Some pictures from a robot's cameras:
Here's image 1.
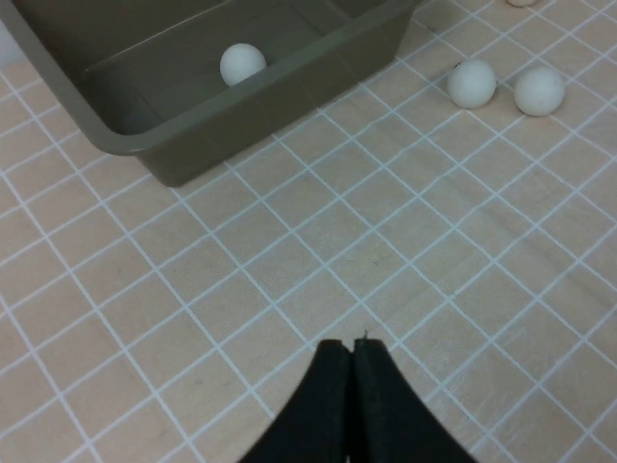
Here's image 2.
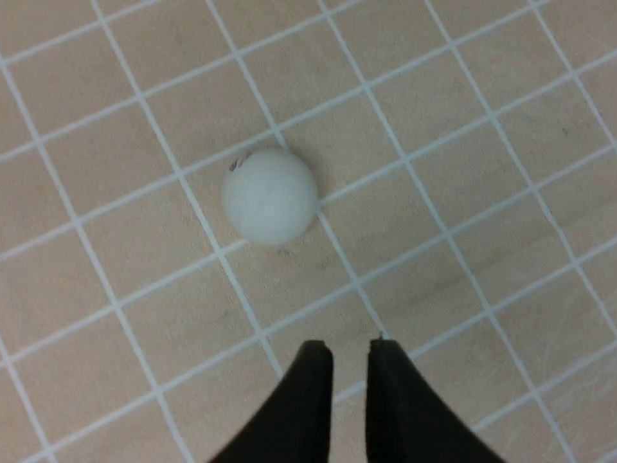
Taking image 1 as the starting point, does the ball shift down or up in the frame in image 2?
Down

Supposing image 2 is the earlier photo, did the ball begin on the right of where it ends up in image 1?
No

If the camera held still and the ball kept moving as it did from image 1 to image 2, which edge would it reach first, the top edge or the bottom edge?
The bottom edge

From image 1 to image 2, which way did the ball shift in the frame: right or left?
Left

